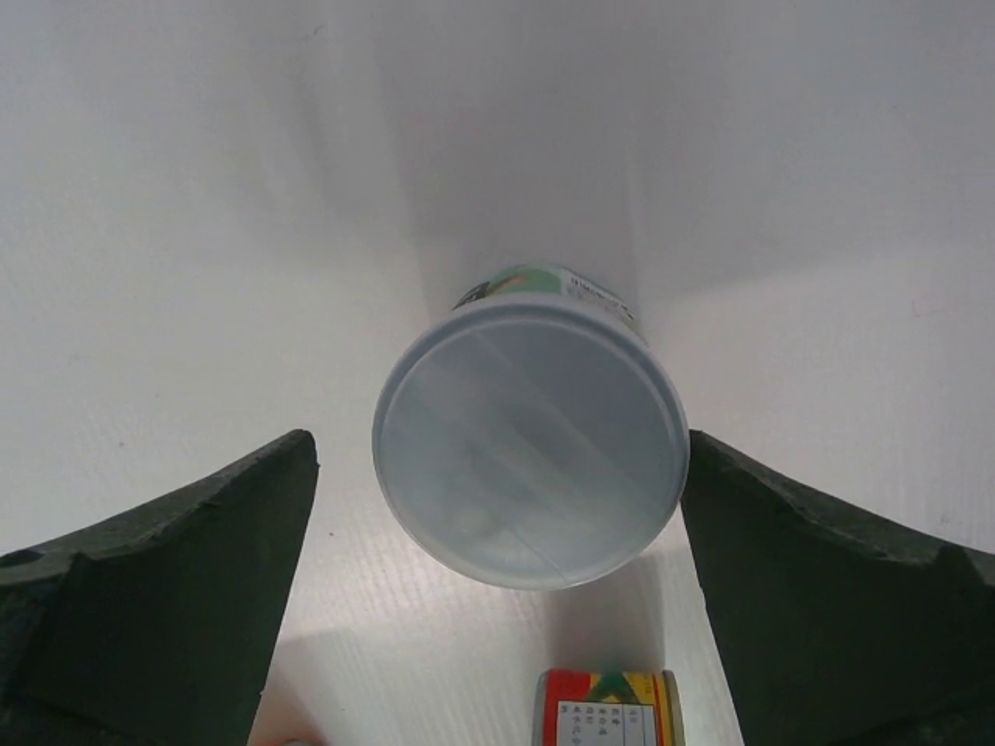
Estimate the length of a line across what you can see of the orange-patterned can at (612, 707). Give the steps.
Real size ≈ 4.4 cm
Opposite edges: (537, 707), (678, 707)
Size in pixels = 678 - 537 = 141 px
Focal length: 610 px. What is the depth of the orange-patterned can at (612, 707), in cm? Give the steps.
Depth = focal length * real size / size in pixels = 610 * 4.4 / 141 = 19.0 cm
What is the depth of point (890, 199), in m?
0.172
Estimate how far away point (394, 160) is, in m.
0.182
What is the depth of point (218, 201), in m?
0.190
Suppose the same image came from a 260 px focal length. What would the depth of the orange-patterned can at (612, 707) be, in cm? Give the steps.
Depth = focal length * real size / size in pixels = 260 * 4.4 / 141 = 8.1 cm
